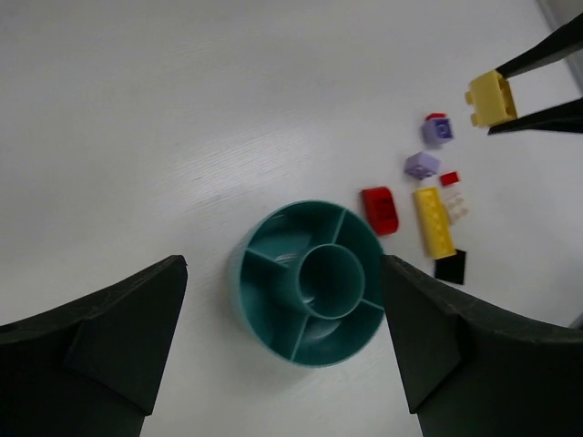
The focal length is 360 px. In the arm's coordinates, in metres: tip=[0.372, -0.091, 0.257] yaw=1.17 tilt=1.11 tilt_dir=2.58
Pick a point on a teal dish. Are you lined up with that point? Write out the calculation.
Teal dish: at (331, 300)
Where the gripper would land if lowered straight down: (218, 282)
Gap right in the picture ≈ 0.100 m
Gap up in the picture ≈ -0.020 m
Picture right, in the arm's axes = (cos(yaw), sin(yaw)) = (cos(1.17), sin(1.17)) = (0.390, 0.921)
Picture up, in the arm's axes = (-sin(yaw), cos(yaw)) = (-0.921, 0.390)
Move = gap right × picture right + gap up × picture up = 0.100 × (0.390, 0.921) + (-0.020) × (-0.921, 0.390) = (0.057, 0.084) m
Goal = tip + move = (0.372, -0.091) + (0.057, 0.084) = (0.429, -0.007) m
Length of the move = √(0.057² + 0.084²) = 0.102 m
Lined up (within 0.02 m)? 0.102 ≥ 0.02, so no
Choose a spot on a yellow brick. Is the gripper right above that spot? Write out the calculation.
Yellow brick: at (488, 95)
Where the gripper would land if lowered straight down: (218, 282)
Gap right in the picture ≈ 0.147 m
Gap up in the picture ≈ 0.114 m
Picture right, in the arm's axes = (cos(yaw), sin(yaw)) = (cos(1.17), sin(1.17)) = (0.390, 0.921)
Picture up, in the arm's axes = (-sin(yaw), cos(yaw)) = (-0.921, 0.390)
Move = gap right × picture right + gap up × picture up = 0.147 × (0.390, 0.921) + 0.114 × (-0.921, 0.390) = (-0.048, 0.180) m
Goal = tip + move = (0.372, -0.091) + (-0.048, 0.180) = (0.324, 0.089) m
Length of the move = √((-0.048)² + 0.180²) = 0.186 m
Lined up (within 0.02 m)? 0.186 ≥ 0.02, so no
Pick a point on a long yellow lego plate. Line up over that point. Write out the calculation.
Long yellow lego plate: at (430, 208)
Where the gripper would land if lowered straight down: (218, 282)
Gap right in the picture ≈ 0.277 m
Gap up in the picture ≈ 0.098 m
Picture right, in the arm's axes = (cos(yaw), sin(yaw)) = (cos(1.17), sin(1.17)) = (0.390, 0.921)
Picture up, in the arm's axes = (-sin(yaw), cos(yaw)) = (-0.921, 0.390)
Move = gap right × picture right + gap up × picture up = 0.277 × (0.390, 0.921) + 0.098 × (-0.921, 0.390) = (0.018, 0.293) m
Goal = tip + move = (0.372, -0.091) + (0.018, 0.293) = (0.390, 0.202) m
Length of the move = √(0.018² + 0.293²) = 0.294 m
Lined up already (within 0.02 m)? 0.294 ≥ 0.02, so no
